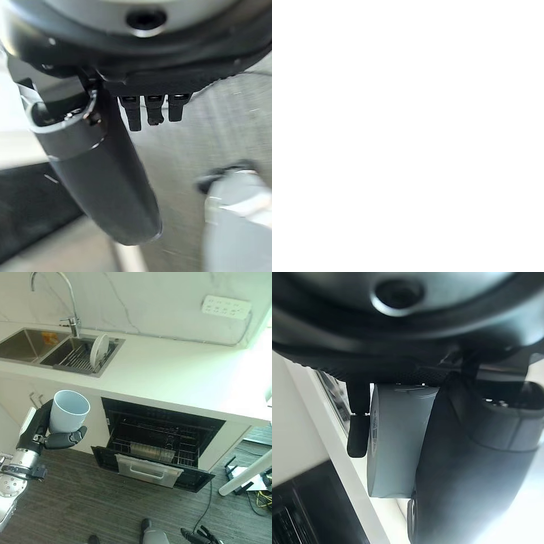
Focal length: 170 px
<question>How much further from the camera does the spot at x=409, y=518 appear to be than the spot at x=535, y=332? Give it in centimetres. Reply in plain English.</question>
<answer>It's 3.9 cm farther away.</answer>
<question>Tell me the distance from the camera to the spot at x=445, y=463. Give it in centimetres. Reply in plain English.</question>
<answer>Estimated at 6.3 cm.</answer>
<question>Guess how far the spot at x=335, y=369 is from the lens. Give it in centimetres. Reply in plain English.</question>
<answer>Somewhere near 7.1 cm.</answer>
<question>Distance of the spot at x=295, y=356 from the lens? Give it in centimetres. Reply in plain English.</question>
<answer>Estimated at 5.9 cm.</answer>
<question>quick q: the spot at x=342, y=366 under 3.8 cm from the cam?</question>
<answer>no</answer>
